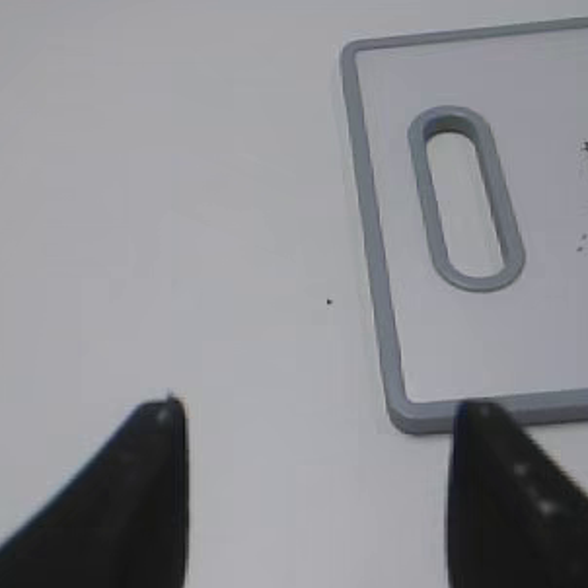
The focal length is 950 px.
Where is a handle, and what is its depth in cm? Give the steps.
Pixel: (462, 121)
Opposite edges: (421, 210), (506, 189)
Apparent size = √((506 − 421)² + (210 − 189)²) = 88 px
Real size ≈ 4.0 cm
Depth = focal length × real size / apparent size = 950 × 4.0 / 88 = 43.2 cm
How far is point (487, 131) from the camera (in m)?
0.465
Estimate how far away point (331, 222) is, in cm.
44.3
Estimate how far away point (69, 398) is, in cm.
39.5
